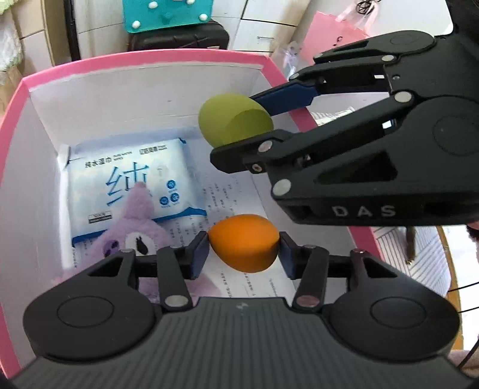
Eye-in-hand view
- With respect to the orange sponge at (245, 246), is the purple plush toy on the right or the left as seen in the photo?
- left
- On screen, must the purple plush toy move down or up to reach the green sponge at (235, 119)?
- up
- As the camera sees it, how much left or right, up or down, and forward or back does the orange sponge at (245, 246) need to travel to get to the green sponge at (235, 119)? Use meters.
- left 0.005 m, up 0.072 m and back 0.012 m
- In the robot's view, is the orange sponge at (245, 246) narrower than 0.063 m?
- yes
